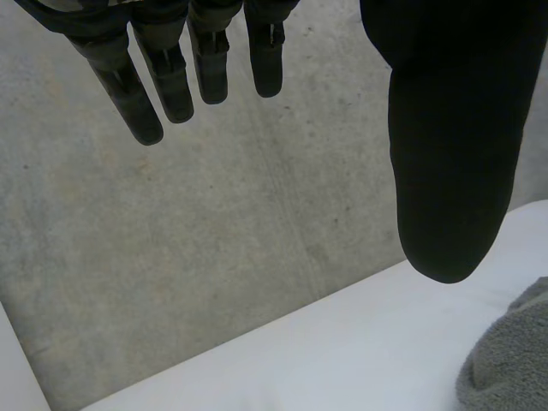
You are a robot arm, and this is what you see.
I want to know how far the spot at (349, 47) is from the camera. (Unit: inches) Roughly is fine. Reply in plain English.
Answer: The spot at (349, 47) sits 30 inches from the camera.
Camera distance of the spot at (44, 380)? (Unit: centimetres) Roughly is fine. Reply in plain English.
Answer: The estimated depth of the spot at (44, 380) from the camera is 63 centimetres.
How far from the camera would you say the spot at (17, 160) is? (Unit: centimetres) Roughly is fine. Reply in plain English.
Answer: The camera is separated from the spot at (17, 160) by 61 centimetres.
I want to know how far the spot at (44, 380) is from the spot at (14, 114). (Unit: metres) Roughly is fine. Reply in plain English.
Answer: The segment joining the spot at (44, 380) and the spot at (14, 114) has a length of 0.50 metres.
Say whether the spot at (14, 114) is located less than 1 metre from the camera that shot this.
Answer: Yes.
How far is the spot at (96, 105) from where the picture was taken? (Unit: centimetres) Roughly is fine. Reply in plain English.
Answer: In this image, the depth of the spot at (96, 105) is roughly 64 centimetres.
